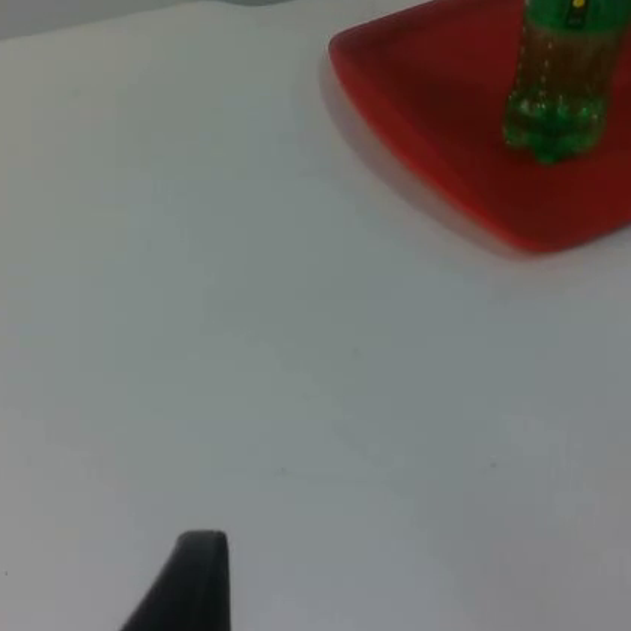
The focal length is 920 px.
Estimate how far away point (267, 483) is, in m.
0.449
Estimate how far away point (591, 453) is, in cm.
45.1
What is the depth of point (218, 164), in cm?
61.0
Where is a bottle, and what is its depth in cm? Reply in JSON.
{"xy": [579, 12], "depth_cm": 50.0}
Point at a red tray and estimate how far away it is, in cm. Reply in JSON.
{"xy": [424, 72], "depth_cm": 65.2}
